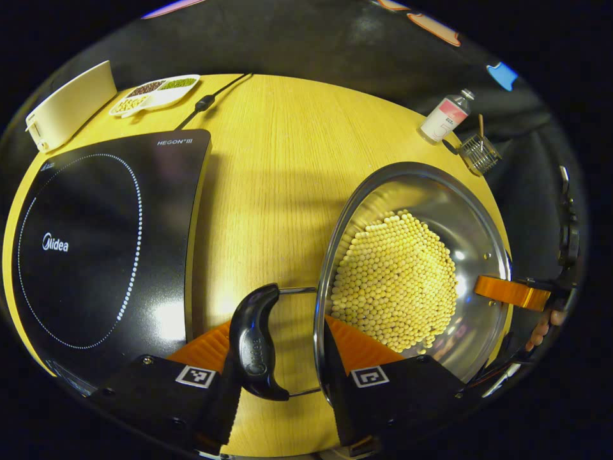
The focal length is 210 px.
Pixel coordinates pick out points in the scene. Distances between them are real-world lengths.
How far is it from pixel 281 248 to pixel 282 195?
6.2 cm

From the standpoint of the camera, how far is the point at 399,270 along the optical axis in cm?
18.8

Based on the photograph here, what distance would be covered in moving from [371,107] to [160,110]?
38.3 centimetres

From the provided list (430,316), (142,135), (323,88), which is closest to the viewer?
(142,135)

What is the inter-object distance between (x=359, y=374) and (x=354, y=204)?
0.11 m

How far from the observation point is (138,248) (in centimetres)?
10.3

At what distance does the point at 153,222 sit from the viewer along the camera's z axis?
112 mm

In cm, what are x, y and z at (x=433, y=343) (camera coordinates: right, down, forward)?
(15.0, 14.3, 16.5)

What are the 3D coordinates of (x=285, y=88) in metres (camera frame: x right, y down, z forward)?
(-0.028, -0.284, 0.278)

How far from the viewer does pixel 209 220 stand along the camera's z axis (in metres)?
0.17

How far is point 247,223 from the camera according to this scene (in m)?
0.18

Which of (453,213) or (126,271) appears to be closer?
(126,271)

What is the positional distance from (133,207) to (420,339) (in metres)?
0.30

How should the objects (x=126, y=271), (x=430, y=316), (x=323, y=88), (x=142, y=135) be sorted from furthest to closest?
(x=323, y=88)
(x=430, y=316)
(x=142, y=135)
(x=126, y=271)

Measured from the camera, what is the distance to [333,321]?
125mm

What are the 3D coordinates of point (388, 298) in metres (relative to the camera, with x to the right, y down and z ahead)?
(0.080, 0.073, 0.174)

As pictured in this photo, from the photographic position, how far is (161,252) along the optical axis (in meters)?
0.11

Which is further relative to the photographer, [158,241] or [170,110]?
[170,110]

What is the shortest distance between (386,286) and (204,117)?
1.037ft

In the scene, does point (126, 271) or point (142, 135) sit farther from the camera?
point (142, 135)

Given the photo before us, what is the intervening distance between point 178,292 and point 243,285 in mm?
61

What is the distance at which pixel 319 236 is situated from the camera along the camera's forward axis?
19.3cm

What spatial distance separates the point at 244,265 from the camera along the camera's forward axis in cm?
16.3
